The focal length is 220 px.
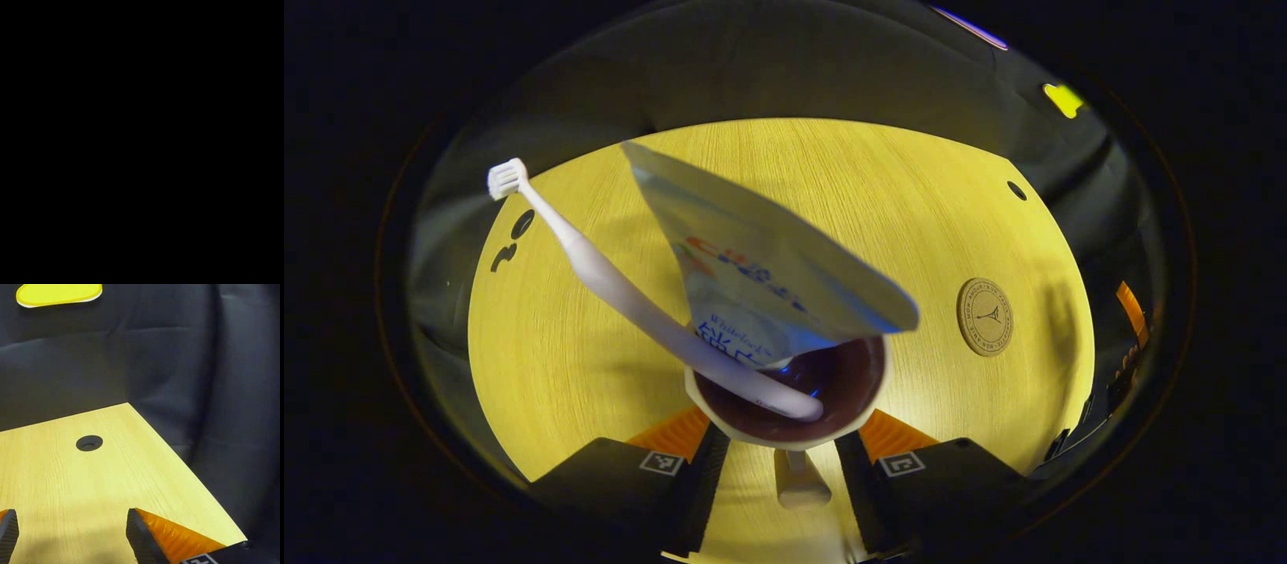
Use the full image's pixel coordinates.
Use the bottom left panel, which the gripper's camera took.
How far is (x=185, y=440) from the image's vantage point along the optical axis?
0.648 m

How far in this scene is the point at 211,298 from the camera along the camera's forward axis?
1.435 feet

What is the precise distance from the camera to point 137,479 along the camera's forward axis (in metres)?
0.335

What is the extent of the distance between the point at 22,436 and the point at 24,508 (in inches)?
9.38

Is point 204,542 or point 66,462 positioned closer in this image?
point 204,542

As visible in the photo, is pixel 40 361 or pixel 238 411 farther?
pixel 238 411

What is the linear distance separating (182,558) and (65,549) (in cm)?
19.3

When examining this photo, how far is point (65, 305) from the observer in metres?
0.352

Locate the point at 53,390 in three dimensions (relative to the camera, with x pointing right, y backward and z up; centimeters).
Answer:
(-19.2, -45.9, 8.8)

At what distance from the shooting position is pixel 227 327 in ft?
1.466

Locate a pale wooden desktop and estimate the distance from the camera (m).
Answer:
(47, 488), 0.308 m

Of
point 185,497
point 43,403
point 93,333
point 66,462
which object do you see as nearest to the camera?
point 185,497

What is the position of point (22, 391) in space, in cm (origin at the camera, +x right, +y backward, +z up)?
(-25.7, -42.5, 8.4)

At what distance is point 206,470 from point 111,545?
1.462ft

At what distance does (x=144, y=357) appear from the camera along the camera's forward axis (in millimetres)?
506

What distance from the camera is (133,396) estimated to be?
1.864 ft

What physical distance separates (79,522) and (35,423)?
338 mm

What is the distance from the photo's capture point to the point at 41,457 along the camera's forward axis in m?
0.380
